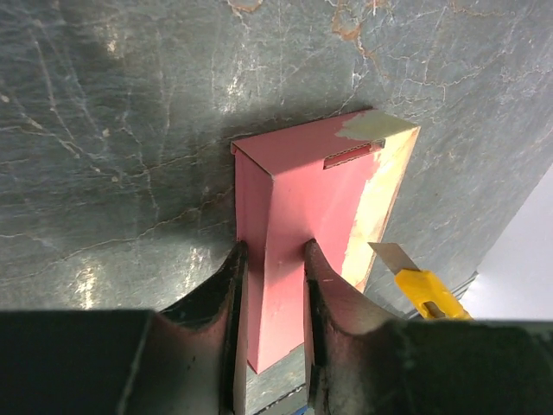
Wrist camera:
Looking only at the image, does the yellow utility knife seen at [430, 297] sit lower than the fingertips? Yes.
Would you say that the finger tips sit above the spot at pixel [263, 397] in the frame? Yes.
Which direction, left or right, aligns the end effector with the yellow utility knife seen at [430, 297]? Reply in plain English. To reach the yellow utility knife seen at [430, 297], the hand has to go right.
